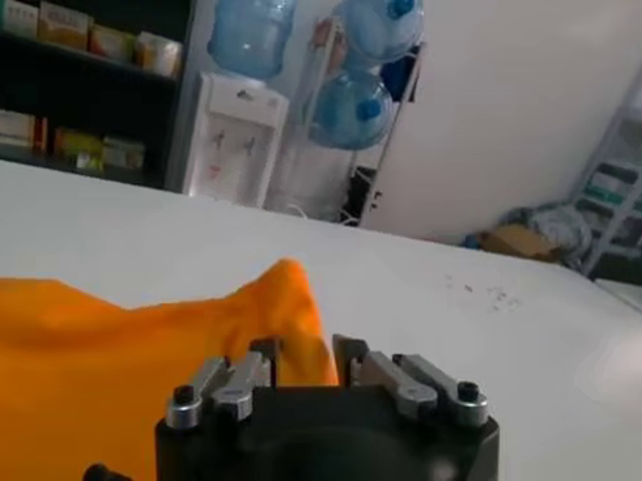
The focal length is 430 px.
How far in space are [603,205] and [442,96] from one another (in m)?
1.129

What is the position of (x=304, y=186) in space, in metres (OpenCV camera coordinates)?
(-0.084, -0.255, 2.030)

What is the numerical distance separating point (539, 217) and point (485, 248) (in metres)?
0.335

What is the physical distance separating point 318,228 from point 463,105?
5.694ft

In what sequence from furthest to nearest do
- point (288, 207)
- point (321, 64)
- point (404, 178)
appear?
point (404, 178) > point (288, 207) > point (321, 64)

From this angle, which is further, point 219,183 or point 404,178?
point 404,178

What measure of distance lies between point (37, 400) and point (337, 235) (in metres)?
0.437

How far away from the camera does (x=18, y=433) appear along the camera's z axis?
0.191 meters

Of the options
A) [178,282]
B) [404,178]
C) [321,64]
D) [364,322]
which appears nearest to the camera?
[178,282]

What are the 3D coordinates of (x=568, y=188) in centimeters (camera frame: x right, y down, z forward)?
(136.7, -28.6, 247.0)

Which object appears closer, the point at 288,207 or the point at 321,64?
the point at 321,64

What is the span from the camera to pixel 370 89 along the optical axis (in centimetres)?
158.3

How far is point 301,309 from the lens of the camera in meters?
0.257

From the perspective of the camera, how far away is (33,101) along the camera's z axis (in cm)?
151.3

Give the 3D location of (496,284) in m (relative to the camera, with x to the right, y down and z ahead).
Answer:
(0.245, 0.062, 0.619)

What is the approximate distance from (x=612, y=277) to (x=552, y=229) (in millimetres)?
516

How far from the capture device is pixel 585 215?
2.442 meters

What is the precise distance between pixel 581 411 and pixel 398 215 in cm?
189.7

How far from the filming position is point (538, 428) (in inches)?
13.51

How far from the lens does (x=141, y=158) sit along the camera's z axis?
1.634m

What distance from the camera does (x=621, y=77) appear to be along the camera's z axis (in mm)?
2229

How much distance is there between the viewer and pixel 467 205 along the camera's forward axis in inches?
92.40

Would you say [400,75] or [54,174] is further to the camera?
[400,75]
